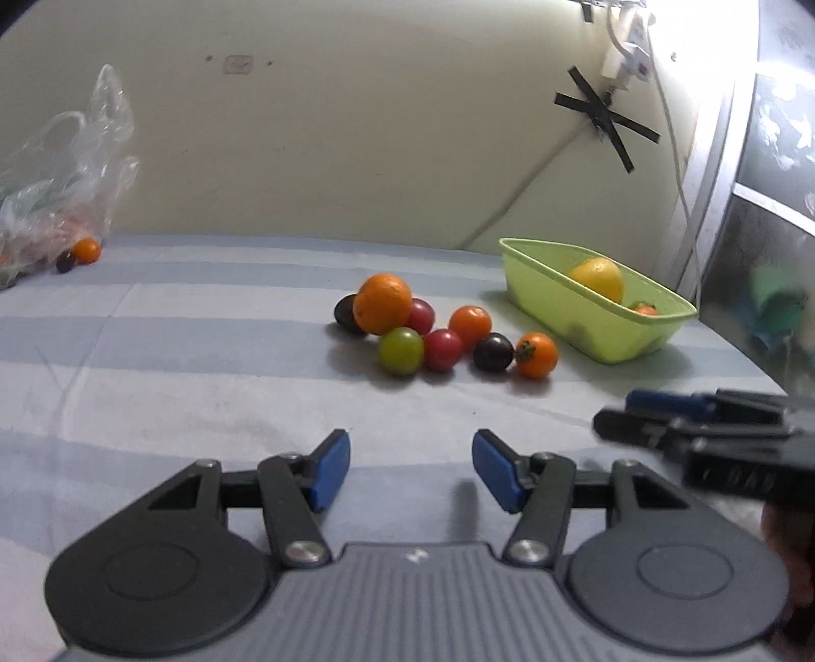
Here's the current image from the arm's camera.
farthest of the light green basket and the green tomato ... light green basket
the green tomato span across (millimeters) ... 25
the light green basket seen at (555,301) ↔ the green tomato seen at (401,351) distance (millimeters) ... 151
